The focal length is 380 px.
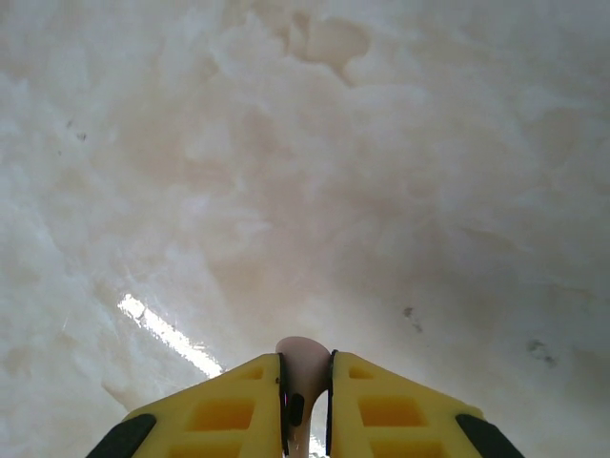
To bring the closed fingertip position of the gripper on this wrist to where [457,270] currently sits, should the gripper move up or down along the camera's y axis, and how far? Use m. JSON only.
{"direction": "up", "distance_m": 0.019}

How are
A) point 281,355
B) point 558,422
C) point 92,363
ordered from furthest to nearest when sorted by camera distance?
point 92,363, point 558,422, point 281,355

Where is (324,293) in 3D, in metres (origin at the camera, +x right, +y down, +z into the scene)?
(0.008, 0.027, 0.165)

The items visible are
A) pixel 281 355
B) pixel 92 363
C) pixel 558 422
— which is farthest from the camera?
pixel 92 363

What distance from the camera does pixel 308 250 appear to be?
167mm

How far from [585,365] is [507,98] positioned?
0.12m

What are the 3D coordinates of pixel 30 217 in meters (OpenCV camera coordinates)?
(-0.137, -0.008, 0.186)

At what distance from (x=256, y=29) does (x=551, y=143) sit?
0.462ft

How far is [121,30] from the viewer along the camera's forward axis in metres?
0.18

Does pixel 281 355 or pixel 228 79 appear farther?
pixel 228 79

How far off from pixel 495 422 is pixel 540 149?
0.380ft

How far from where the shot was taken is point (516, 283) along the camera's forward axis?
6.13 inches

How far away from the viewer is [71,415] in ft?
0.58

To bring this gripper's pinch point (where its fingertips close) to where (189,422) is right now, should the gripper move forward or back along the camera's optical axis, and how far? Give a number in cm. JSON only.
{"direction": "back", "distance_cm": 3.1}

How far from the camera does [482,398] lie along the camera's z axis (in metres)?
0.15

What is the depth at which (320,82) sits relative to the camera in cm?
17.0

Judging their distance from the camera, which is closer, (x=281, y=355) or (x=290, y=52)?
(x=281, y=355)

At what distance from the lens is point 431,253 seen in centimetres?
16.1

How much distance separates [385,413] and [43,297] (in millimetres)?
182

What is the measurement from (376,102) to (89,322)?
16.9cm

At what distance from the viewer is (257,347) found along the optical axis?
16.8cm

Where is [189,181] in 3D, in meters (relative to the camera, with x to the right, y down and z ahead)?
(-0.055, -0.024, 0.176)

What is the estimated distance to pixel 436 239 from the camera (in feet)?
0.53

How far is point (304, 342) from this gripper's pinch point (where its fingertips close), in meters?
0.009

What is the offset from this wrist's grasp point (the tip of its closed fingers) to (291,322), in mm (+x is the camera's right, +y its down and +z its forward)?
(-7, 5, 73)

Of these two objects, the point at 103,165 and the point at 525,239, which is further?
the point at 103,165

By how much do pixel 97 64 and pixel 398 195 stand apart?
0.528 ft
